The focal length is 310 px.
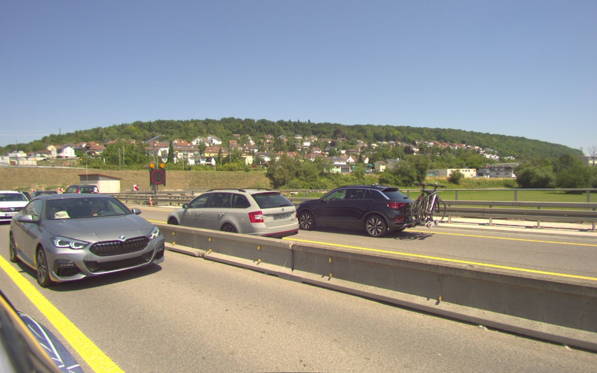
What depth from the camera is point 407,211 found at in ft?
27.6

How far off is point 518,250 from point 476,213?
4.19 metres

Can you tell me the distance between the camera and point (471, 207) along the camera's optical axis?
35.9 ft

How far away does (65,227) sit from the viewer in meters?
5.62

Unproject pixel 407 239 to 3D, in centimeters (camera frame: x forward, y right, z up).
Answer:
(872, 319, -147)

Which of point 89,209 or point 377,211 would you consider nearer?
point 89,209

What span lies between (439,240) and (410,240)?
0.73m

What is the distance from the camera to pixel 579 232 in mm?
8911

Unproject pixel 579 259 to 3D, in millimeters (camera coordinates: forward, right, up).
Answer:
(6015, 5538, -1385)

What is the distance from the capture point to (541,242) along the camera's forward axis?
787cm

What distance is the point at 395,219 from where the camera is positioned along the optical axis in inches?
342

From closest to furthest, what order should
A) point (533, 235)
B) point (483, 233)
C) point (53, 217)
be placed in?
point (53, 217) < point (533, 235) < point (483, 233)

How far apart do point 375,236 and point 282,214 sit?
11.8ft

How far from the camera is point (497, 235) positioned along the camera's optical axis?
9082 mm

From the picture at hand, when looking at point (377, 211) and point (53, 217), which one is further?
point (377, 211)

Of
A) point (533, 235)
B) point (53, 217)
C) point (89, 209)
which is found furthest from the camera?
point (533, 235)

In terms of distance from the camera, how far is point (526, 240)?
8.20 meters

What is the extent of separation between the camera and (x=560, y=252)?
6685 millimetres

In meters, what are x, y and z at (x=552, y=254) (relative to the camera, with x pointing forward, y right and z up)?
(6.43, 5.37, -1.39)

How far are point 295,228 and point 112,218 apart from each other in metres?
3.83

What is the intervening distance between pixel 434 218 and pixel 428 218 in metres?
0.44

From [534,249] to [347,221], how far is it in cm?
461

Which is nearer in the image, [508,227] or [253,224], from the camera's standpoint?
[253,224]
